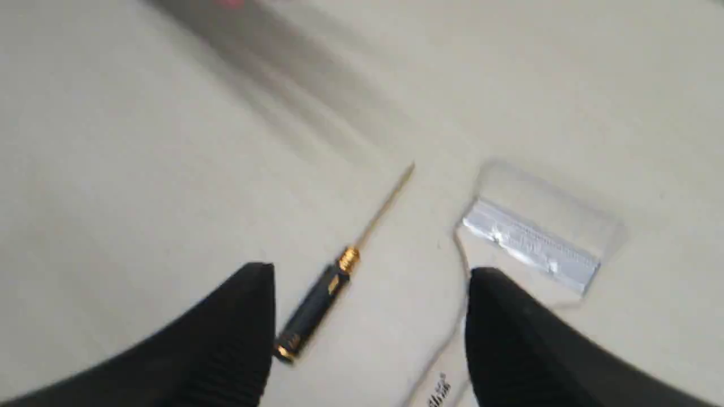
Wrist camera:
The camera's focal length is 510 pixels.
Question: Estimate, in the real 3D scene, the distance from pixel column 534, row 216 to pixel column 344, row 353.
Answer: 6.7 inches.

Question: Estimate, in the real 3D scene, the distance from pixel column 179, row 61 to pixel column 485, row 117.
Answer: 11.2 inches.

Question: Estimate, in the real 3D scene, the distance from pixel column 25, row 107 to pixel column 32, row 225.
Answer: 4.9 inches.

Question: Quick one: depth of pixel column 179, row 61?
Answer: 18.6 inches.

